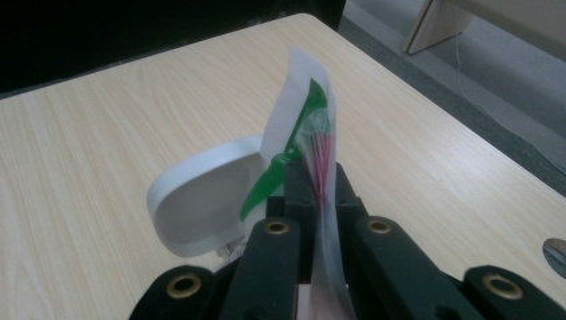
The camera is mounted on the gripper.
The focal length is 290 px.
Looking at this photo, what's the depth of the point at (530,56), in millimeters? About 1737 mm.
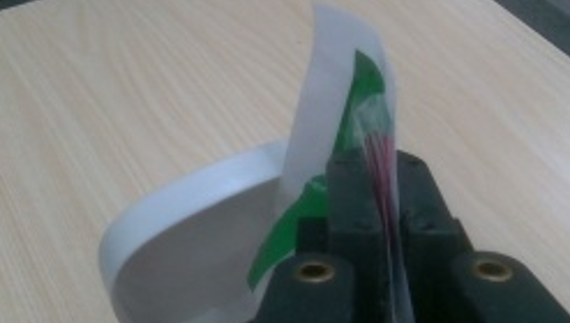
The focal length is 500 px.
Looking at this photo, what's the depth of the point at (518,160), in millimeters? About 358 mm.
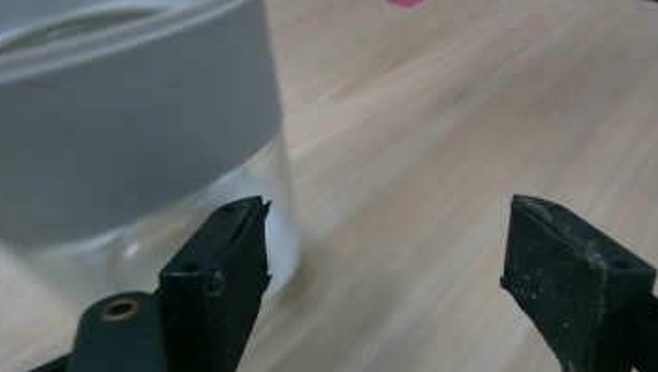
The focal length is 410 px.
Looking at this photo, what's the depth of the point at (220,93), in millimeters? About 83 mm.
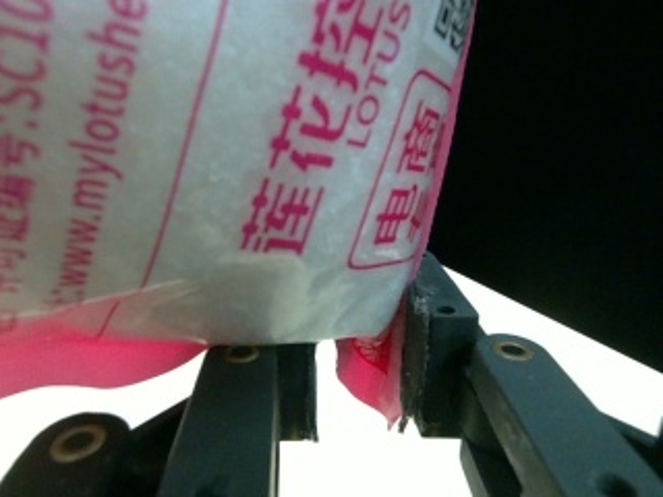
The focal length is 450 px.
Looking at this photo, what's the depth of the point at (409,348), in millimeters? About 82 mm.
